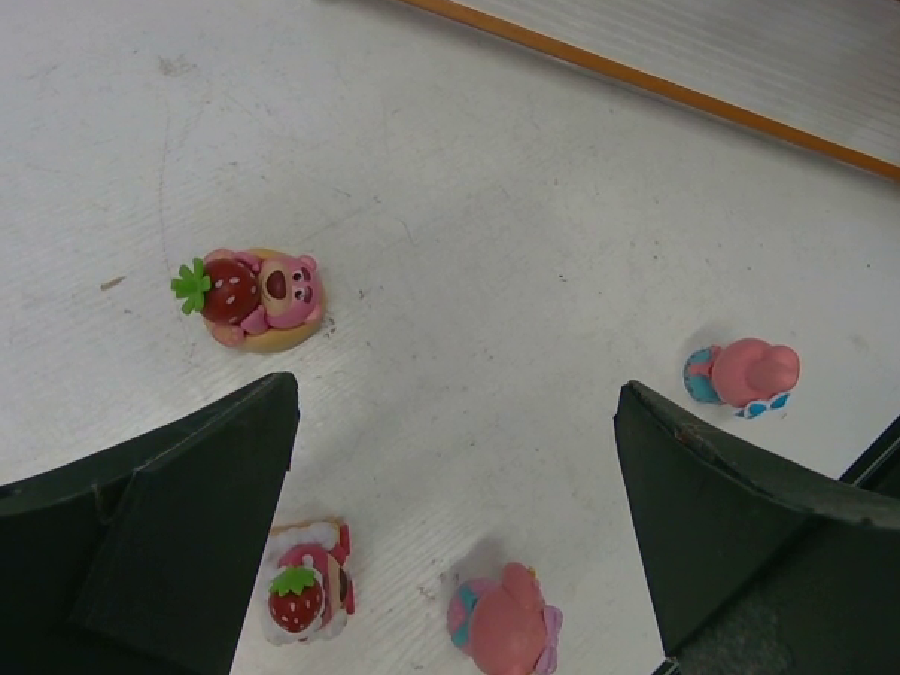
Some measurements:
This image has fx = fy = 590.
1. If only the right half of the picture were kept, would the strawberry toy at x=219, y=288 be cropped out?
yes
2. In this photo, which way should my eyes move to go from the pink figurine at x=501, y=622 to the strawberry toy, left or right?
left
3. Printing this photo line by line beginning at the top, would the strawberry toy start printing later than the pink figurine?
no
